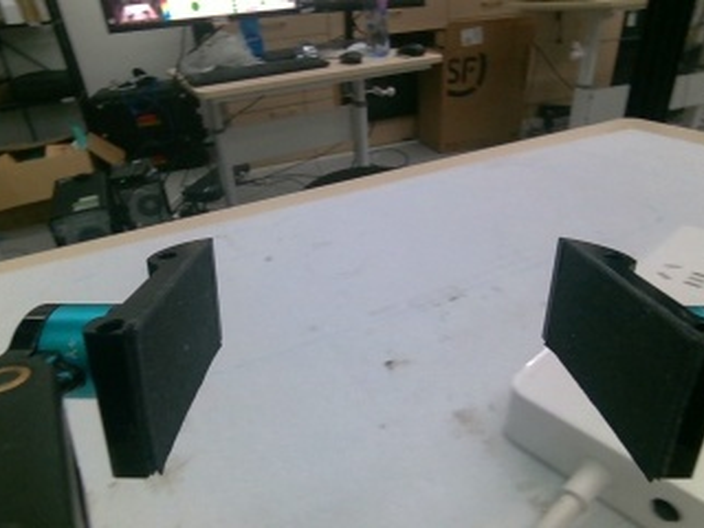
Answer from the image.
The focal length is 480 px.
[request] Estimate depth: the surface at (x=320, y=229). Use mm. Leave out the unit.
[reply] 424
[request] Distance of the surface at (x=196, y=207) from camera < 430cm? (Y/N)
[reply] Y.
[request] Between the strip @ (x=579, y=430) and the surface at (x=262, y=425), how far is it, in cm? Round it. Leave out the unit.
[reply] 14
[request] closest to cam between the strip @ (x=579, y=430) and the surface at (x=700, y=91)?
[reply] strip @ (x=579, y=430)
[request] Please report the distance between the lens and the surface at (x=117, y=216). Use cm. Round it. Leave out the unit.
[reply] 151
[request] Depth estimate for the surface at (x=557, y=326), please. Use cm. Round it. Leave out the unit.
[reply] 11
